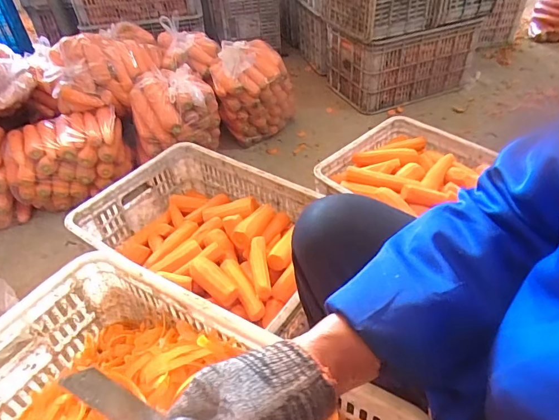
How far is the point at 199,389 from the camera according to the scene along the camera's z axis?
0.281 m

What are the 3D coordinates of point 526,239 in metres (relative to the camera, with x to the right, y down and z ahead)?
(0.193, 0.023, 0.320)

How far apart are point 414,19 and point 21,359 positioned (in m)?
1.477

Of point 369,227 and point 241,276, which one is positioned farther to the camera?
point 241,276

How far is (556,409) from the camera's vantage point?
0.733 ft

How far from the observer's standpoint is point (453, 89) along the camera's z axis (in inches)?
67.68

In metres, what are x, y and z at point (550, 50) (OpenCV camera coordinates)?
(1.343, -0.791, 2.024)

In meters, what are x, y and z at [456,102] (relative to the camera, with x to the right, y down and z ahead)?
(0.718, -0.433, 1.658)

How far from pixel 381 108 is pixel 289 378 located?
4.976 ft

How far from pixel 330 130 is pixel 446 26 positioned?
0.566 metres

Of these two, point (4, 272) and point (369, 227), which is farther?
point (4, 272)

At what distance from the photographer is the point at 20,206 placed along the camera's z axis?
126.5 cm

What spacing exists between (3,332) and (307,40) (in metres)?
1.873

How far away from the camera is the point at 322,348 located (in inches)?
12.01

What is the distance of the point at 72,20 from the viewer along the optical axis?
2073mm

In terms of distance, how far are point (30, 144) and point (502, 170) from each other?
1.279 m

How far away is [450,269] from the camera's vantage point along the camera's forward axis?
13.12 inches

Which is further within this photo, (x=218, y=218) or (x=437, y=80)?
(x=437, y=80)

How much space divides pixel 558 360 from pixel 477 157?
82.1 centimetres

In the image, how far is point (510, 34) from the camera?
6.924 feet

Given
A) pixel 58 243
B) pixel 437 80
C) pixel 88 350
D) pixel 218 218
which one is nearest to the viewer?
pixel 88 350

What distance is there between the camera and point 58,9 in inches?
80.23

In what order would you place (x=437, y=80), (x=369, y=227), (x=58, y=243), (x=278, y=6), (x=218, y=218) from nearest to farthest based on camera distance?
(x=369, y=227) → (x=218, y=218) → (x=58, y=243) → (x=437, y=80) → (x=278, y=6)
